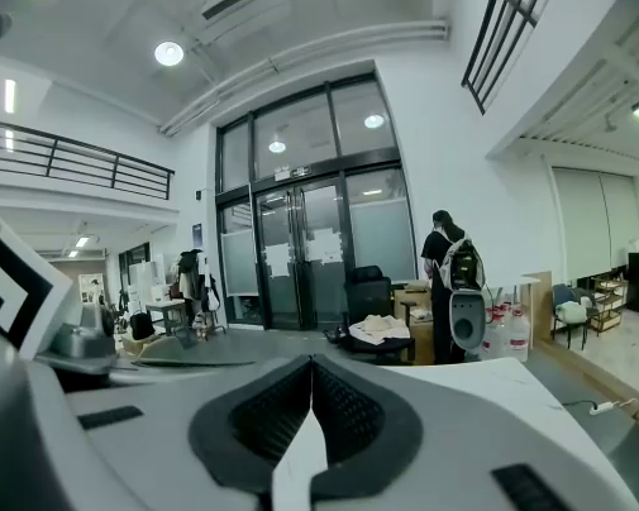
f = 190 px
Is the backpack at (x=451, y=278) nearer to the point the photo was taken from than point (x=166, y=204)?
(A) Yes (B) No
(A)
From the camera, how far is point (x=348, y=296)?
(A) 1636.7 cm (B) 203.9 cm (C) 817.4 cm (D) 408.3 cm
(B)
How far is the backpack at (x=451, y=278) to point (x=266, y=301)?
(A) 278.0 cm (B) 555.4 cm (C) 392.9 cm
(A)
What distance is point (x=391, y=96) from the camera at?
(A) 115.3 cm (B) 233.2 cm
(B)
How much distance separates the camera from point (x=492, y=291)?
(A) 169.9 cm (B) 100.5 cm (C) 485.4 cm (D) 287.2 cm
(A)
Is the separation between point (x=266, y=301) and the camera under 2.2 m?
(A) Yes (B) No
(B)
